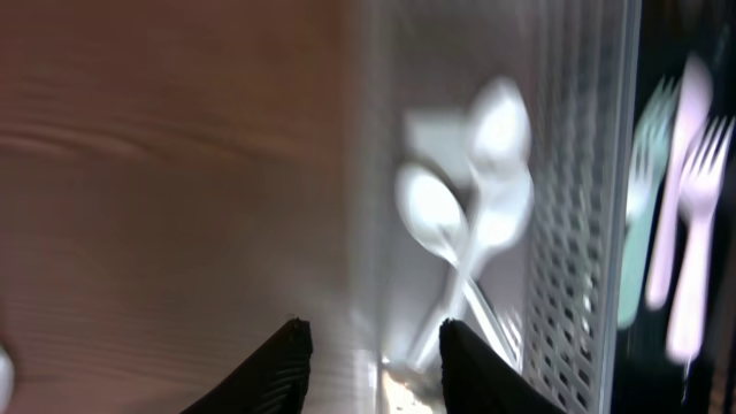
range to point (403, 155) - 26.9 centimetres.
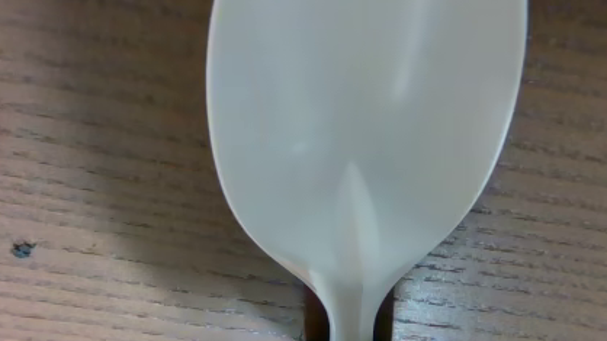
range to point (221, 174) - 7.1 centimetres.
